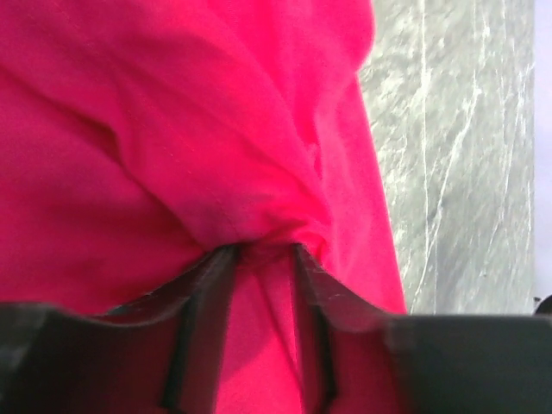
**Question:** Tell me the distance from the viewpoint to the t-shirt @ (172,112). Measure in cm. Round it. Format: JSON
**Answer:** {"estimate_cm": 11}

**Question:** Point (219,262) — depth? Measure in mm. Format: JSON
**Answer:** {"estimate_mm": 115}

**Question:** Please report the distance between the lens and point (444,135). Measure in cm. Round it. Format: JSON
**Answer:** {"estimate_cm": 31}

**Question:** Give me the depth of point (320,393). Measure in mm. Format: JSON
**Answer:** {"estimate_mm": 69}

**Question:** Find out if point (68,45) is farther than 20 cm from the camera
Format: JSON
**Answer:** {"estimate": false}

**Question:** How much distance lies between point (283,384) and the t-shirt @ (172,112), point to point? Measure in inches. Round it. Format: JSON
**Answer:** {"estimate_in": 5}

